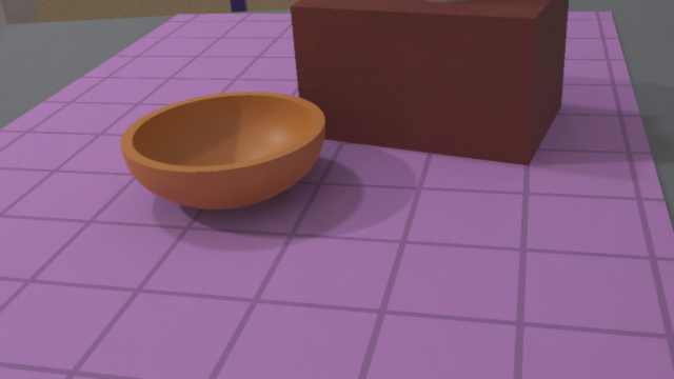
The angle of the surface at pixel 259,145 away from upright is 52°.
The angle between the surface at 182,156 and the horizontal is 40°.
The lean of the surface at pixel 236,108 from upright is 11°.
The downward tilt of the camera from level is 27°.
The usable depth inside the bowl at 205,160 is 2.6 cm.
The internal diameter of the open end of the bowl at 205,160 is 7.4 cm.
